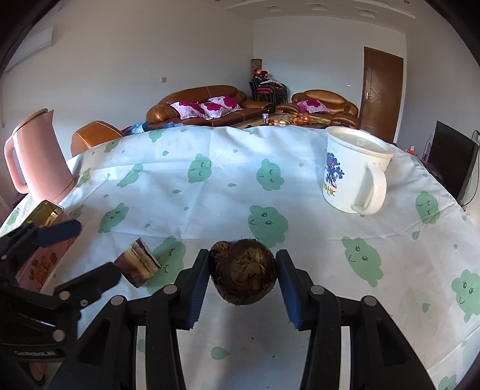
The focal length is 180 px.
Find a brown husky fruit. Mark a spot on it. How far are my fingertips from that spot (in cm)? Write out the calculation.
Where the fingertips would meet: pixel (243, 257), depth ≈ 12.9 cm
Brown husky fruit: pixel (243, 274), depth ≈ 9.9 cm
Forward = object depth − fingertip depth = 9.9 − 12.9 = -3.0 cm
Right of the fingertips ≈ -0.1 cm
Down from the fingertips ≈ 0.2 cm
Total distance = √(forward² + right² + down²) = √((-3.0)² + (-0.1)² + 0.2²) = 3.0 cm
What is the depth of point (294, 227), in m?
0.204
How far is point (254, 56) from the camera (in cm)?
337.8
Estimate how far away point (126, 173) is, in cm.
32.3
